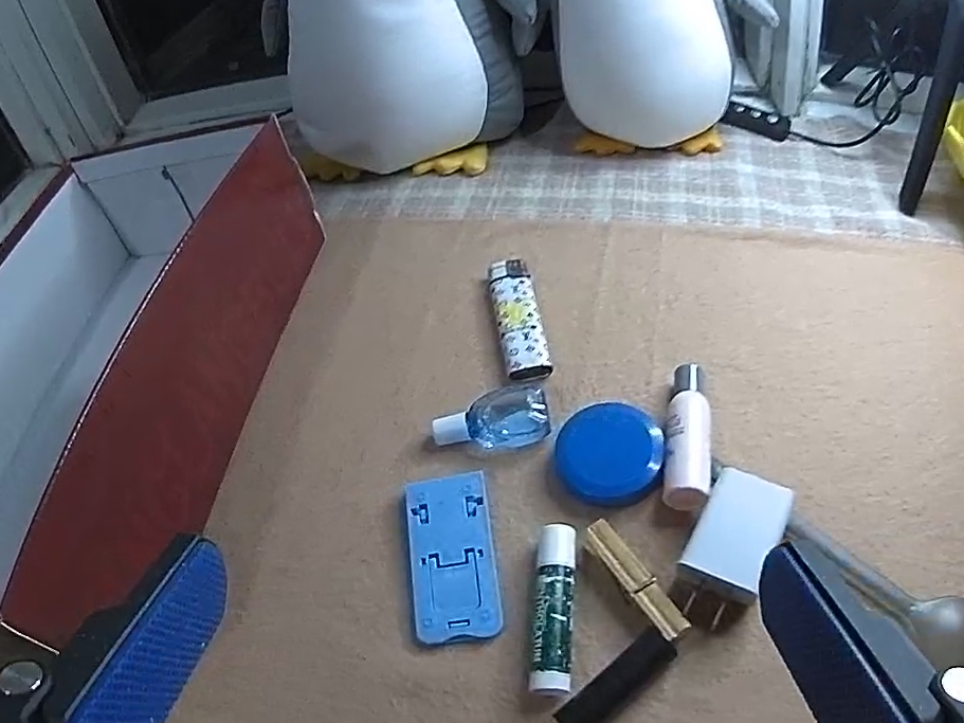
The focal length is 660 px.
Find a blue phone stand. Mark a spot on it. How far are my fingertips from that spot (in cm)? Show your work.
Where the fingertips would meet: at (494, 534), depth ≈ 12.9 cm
Blue phone stand: at (449, 560), depth ≈ 27.2 cm
Forward = object depth − fingertip depth = 27.2 − 12.9 = 14.3 cm
Right of the fingertips ≈ -1.8 cm
Down from the fingertips ≈ 5.2 cm
Distance = √(forward² + right² + down²) = √(14.3² + (-1.8)² + 5.2²) = 15.3 cm
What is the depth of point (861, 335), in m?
0.313
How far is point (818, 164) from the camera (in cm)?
41.2
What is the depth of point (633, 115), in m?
0.413
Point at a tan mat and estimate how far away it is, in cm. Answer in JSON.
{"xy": [962, 422], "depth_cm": 26.8}
